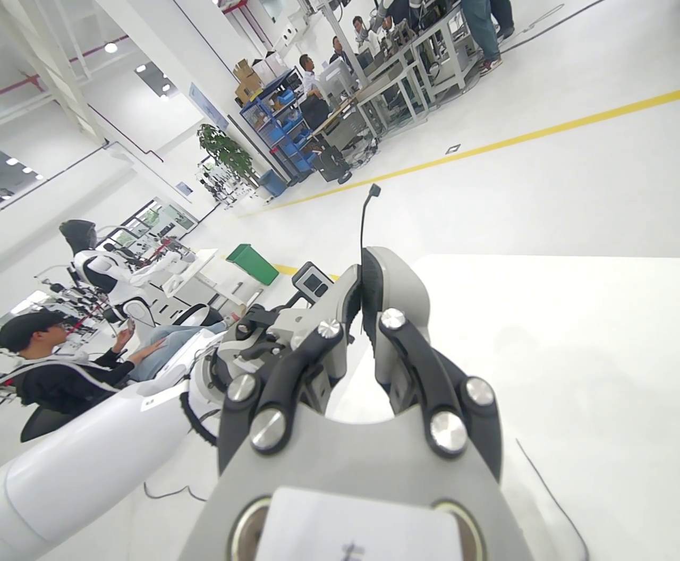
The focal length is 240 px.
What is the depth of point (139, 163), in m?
5.363
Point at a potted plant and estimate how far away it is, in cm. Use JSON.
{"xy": [213, 141], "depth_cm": 455.9}
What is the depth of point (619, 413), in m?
0.248
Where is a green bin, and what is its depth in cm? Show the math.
Pixel: (244, 256)
Opposite edges: (234, 250), (275, 276)
Size in the image = √((275 - 234)² + (276 - 250)²) = 49 px
Actual size ≈ 48.6 cm
Distance from the camera = focal length · actual size / size in the image = 240 · 48.6 / 49 = 238.0 cm
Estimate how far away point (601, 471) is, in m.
0.229
